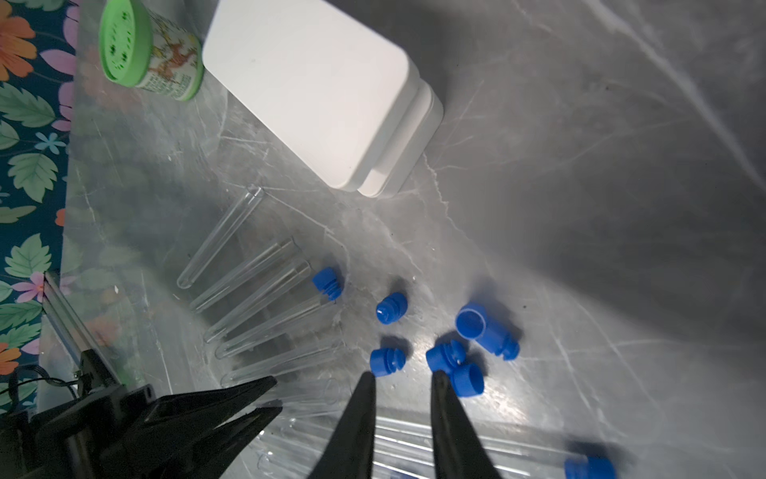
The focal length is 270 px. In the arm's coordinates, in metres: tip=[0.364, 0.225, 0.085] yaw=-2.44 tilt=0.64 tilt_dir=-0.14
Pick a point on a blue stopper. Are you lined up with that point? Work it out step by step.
Blue stopper: at (387, 360)
Going straight down, the gripper lands at: (451, 324)
Error right in the picture ≈ -0.036 m
Error up in the picture ≈ -0.023 m
Picture right, in the arm's axes = (cos(yaw), sin(yaw)) = (cos(-2.44), sin(-2.44)) = (-0.764, -0.645)
Picture up, in the arm's axes = (-sin(yaw), cos(yaw)) = (0.645, -0.764)
Move = error right × picture right + error up × picture up = -0.036 × (-0.764, -0.645) + (-0.023) × (0.645, -0.764) = (0.013, 0.041) m
Target = tip + move = (0.364, 0.225) + (0.013, 0.041) = (0.377, 0.266) m
Length of the move = √(0.013² + 0.041²) = 0.043 m
Lined up (within 0.02 m)? 0.043 ≥ 0.02, so no
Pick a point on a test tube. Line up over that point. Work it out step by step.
Test tube: at (237, 212)
Going straight down, the gripper lands at: (451, 324)
Error right in the picture ≈ -0.198 m
Error up in the picture ≈ 0.068 m
Picture right, in the arm's axes = (cos(yaw), sin(yaw)) = (cos(-2.44), sin(-2.44)) = (-0.764, -0.645)
Picture up, in the arm's axes = (-sin(yaw), cos(yaw)) = (0.645, -0.764)
Move = error right × picture right + error up × picture up = -0.198 × (-0.764, -0.645) + 0.068 × (0.645, -0.764) = (0.195, 0.076) m
Target = tip + move = (0.364, 0.225) + (0.195, 0.076) = (0.559, 0.301) m
Length of the move = √(0.195² + 0.076²) = 0.209 m
Lined up before moving (within 0.02 m)? 0.209 ≥ 0.02, so no
